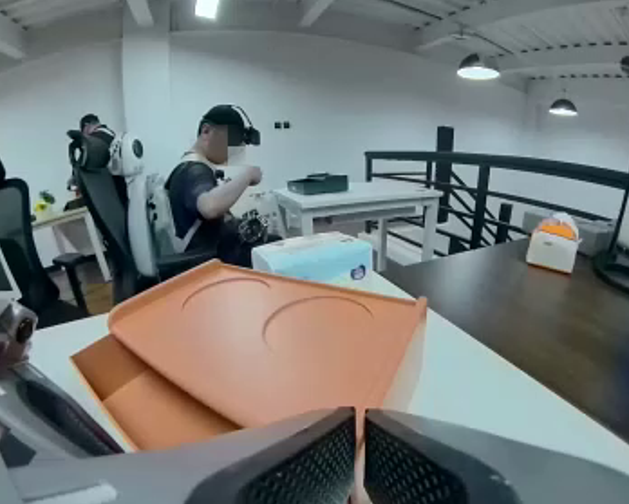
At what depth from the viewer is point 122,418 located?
0.625 ft

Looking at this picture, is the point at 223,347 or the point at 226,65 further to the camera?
the point at 226,65

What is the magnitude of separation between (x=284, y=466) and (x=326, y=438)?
0.023m

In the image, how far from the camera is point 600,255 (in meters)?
0.423

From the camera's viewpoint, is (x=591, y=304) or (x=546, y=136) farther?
(x=546, y=136)

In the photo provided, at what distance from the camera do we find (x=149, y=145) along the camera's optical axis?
307.4 cm

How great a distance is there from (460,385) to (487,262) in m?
0.346

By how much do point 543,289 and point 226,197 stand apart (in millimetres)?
1035

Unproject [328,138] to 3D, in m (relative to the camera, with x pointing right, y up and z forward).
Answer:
(0.158, 1.552, 3.617)

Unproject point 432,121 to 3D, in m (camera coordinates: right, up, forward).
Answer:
(1.806, 2.108, 3.891)

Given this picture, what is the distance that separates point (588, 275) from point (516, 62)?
561.8 centimetres

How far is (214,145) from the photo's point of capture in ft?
3.907

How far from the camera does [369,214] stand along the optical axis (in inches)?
53.45

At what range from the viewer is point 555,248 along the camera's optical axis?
390 millimetres

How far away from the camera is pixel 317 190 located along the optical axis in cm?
141.7

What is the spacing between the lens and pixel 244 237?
133.7 centimetres

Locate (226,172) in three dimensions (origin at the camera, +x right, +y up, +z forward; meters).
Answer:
(-0.405, 0.366, 1.243)

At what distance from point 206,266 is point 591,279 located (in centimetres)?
63.7

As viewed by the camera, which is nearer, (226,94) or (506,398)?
(506,398)

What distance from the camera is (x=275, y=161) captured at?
3.525 metres

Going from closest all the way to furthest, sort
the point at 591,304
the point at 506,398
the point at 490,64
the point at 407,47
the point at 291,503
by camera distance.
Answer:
the point at 291,503, the point at 506,398, the point at 591,304, the point at 490,64, the point at 407,47

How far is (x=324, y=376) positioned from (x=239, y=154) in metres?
1.296

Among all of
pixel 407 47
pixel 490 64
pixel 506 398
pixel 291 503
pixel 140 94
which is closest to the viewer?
pixel 291 503
